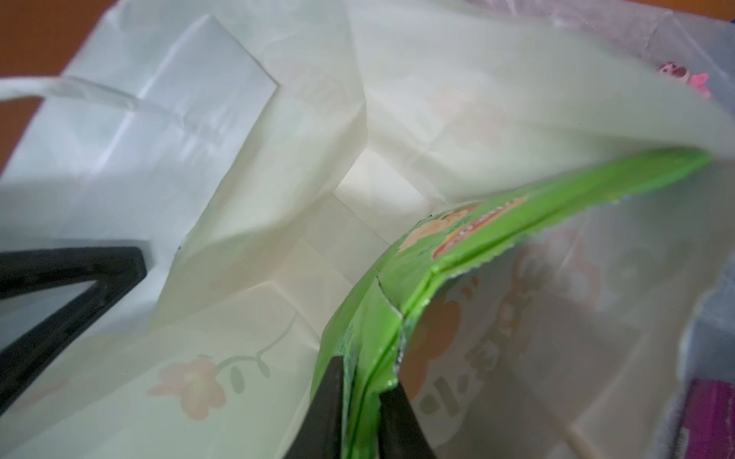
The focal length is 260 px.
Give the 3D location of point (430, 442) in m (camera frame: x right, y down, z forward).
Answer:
(0.050, 0.143, 0.179)

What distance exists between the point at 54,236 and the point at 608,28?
54.9 cm

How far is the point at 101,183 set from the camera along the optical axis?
0.099 meters

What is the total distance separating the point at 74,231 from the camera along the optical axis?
99 mm

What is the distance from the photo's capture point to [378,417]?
0.071 meters

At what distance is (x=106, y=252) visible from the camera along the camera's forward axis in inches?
3.77

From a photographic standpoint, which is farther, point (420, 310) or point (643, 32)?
point (643, 32)

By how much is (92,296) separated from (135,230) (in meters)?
0.028

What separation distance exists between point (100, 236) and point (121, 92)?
55mm

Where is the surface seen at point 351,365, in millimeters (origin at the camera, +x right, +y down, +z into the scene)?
(-2, 45, 86)

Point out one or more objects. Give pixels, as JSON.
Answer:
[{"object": "large green chip bag", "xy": [437, 246]}, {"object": "paper bag", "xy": [258, 159]}]

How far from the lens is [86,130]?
0.293 feet

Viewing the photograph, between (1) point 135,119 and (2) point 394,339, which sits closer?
(2) point 394,339

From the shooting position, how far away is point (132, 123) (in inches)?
3.75

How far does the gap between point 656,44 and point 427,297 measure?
47.4cm

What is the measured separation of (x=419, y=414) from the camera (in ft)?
0.605

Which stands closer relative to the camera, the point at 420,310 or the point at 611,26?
the point at 420,310

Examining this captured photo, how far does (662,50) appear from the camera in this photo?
31.2 centimetres
